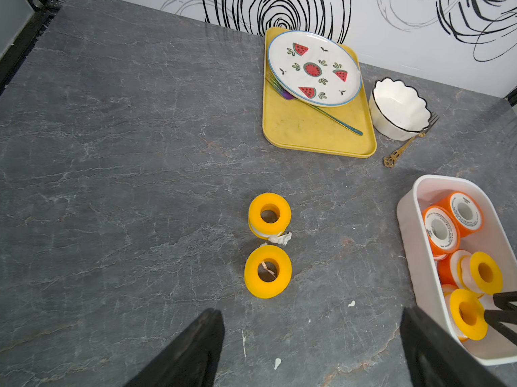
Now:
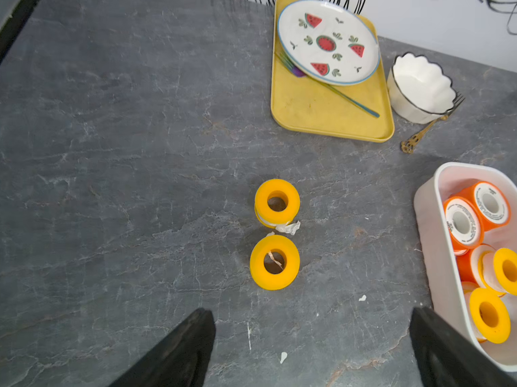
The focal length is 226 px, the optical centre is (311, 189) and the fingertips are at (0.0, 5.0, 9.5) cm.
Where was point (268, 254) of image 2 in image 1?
[261, 263]
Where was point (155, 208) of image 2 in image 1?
[153, 223]
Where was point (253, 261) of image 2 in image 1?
[248, 271]
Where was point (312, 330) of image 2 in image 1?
[305, 335]
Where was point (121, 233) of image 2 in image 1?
[119, 248]
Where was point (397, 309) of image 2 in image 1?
[385, 313]
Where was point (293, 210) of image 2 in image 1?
[284, 222]
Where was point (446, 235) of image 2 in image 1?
[426, 241]
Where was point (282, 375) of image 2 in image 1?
[276, 381]
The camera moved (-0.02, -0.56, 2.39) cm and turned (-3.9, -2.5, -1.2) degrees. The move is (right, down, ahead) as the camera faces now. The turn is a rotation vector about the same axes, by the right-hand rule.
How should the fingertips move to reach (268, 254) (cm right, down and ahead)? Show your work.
In image 1: (261, 263)
Lens distortion: small
With the camera's turn undone = (261, 263) rotated by (3.9, 2.5, 1.2) degrees = (271, 245)
Parallax in y = 245 - 254 = -9 px, too small to triangulate
Depth ≈ 28.7 cm
Right of the camera ≈ -5.5 cm
Down from the camera ≈ 7.7 cm
Offset = (right, down, depth) - fingertips = (-5.5, 7.7, 28.7) - (0.0, 5.0, 9.5) = (-5.5, 2.7, 19.2) cm
Between the fingers? no
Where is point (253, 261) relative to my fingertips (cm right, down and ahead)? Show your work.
In image 1: (248, 271)
Lens distortion: small
With the camera's turn undone = (248, 271) rotated by (3.9, 2.5, 1.2) degrees = (258, 252)
Parallax in y = 252 - 261 = -9 px, too small to triangulate
Depth ≈ 25.7 cm
Right of the camera ≈ -6.5 cm
Down from the camera ≈ 7.7 cm
Offset = (right, down, depth) - fingertips = (-6.5, 7.7, 25.7) - (0.0, 5.0, 9.5) = (-6.5, 2.7, 16.2) cm
Between the fingers? no
